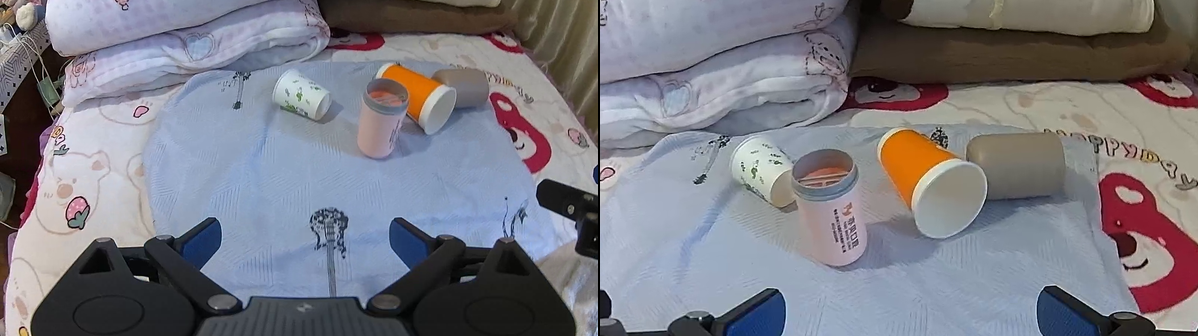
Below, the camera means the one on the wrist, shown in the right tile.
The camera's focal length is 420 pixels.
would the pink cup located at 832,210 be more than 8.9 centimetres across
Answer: Nope
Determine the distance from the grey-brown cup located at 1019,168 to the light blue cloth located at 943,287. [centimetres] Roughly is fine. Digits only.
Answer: 16
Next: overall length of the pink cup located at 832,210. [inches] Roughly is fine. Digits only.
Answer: 5
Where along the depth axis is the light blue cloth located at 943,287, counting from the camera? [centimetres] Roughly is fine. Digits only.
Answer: 42
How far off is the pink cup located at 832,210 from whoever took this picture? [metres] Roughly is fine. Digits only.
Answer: 0.38
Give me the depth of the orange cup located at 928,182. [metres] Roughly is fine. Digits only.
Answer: 0.42
